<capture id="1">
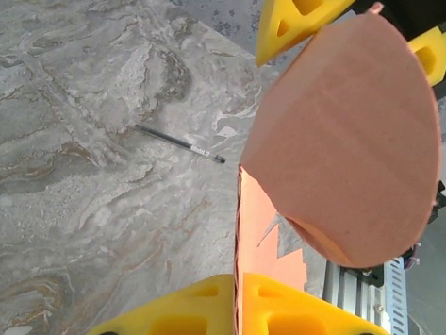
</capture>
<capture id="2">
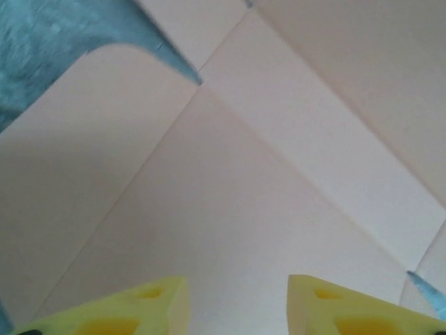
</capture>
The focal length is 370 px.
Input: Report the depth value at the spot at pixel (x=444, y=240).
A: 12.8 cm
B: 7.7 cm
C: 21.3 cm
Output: C
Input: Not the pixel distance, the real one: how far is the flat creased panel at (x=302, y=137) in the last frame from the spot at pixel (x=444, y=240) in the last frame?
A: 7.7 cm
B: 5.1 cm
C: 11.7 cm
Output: C
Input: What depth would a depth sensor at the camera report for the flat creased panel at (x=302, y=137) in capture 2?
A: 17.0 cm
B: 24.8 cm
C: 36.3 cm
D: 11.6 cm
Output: A
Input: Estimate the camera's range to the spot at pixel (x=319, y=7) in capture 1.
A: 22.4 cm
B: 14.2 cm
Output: B
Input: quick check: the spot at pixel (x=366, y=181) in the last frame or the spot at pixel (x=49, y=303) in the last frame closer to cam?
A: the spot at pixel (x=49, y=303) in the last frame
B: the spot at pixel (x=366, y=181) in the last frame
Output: A
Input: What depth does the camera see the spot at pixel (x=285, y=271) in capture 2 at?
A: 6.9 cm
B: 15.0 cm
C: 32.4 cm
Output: B
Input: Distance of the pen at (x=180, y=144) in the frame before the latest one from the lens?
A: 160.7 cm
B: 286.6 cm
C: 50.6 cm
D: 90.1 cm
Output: C
